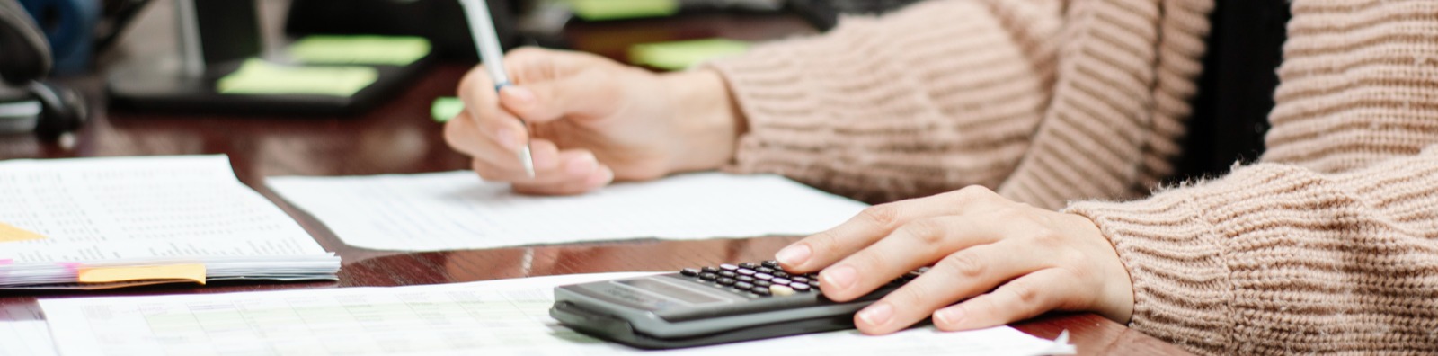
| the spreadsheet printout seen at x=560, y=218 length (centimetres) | 27.0 |
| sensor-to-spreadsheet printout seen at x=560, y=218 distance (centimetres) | 96.5 |
